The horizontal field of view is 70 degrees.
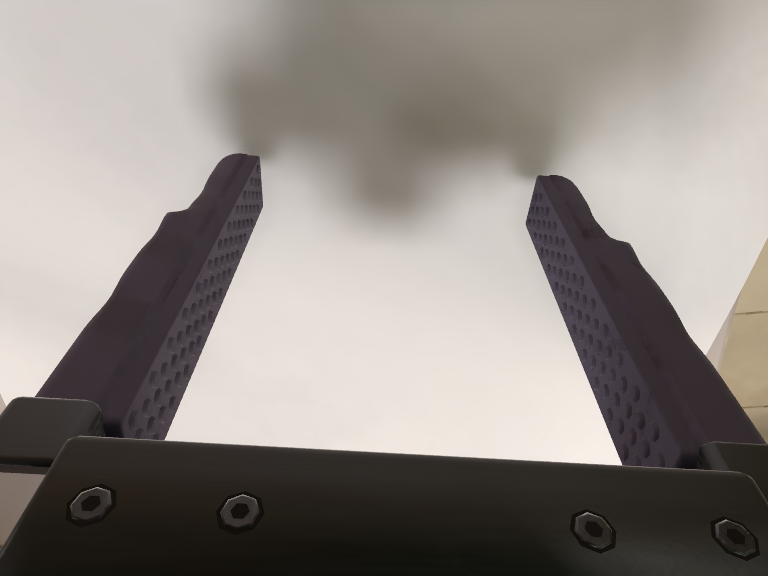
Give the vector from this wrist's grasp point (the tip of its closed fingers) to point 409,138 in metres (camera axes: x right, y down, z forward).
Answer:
(0.005, -0.021, 0.020)

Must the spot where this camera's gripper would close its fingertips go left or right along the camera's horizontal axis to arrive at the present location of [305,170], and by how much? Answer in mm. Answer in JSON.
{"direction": "left", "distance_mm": 32}

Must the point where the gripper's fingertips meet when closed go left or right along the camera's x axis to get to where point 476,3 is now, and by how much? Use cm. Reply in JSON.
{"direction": "right", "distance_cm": 2.3}

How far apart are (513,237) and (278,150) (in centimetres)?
9.1

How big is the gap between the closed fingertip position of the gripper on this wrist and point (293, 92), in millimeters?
49

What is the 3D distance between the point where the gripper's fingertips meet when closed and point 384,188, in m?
0.031

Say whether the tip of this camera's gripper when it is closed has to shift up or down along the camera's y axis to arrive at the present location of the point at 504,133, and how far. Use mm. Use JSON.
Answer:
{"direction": "up", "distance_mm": 22}

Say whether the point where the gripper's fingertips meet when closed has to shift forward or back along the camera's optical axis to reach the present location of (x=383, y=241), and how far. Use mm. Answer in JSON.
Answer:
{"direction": "forward", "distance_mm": 43}

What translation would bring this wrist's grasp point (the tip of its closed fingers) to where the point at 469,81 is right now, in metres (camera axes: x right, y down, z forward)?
(0.023, -0.036, 0.009)

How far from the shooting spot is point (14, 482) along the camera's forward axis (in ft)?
0.220

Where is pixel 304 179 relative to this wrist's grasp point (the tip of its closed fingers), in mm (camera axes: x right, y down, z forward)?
(-32, -9, 29)

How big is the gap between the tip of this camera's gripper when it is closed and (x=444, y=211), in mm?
40

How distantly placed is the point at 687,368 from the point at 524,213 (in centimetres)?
11.4

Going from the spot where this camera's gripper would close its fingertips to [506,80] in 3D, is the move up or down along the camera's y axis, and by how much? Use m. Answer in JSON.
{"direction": "up", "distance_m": 0.036}

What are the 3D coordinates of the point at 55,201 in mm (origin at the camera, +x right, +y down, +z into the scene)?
(-120, -32, 201)

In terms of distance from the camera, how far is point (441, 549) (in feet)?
0.180

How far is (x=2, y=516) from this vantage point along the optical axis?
0.208 ft

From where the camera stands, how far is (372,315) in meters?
0.229

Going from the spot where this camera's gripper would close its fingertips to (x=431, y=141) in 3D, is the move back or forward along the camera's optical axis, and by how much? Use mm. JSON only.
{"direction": "forward", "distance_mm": 20}

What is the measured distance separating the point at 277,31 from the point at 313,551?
155 millimetres
